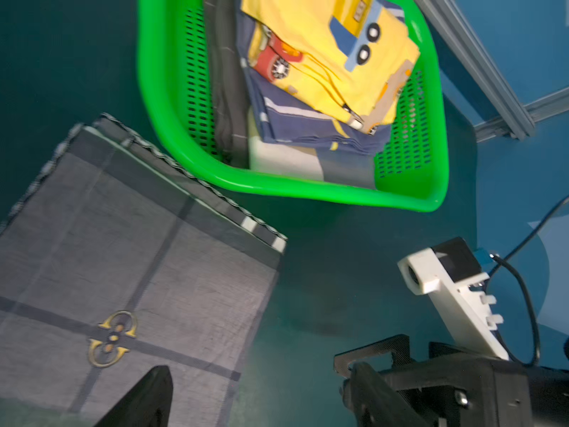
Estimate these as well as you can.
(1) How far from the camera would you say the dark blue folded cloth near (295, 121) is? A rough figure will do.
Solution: Roughly 0.25 m from the viewpoint.
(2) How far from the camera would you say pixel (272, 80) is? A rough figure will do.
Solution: Roughly 0.24 m from the viewpoint.
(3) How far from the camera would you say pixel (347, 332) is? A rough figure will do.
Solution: Roughly 0.33 m from the viewpoint.
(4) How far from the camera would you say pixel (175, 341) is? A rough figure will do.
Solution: Roughly 0.21 m from the viewpoint.
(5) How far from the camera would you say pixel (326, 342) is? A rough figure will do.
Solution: Roughly 0.31 m from the viewpoint.
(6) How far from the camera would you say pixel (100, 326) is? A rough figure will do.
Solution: Roughly 0.18 m from the viewpoint.
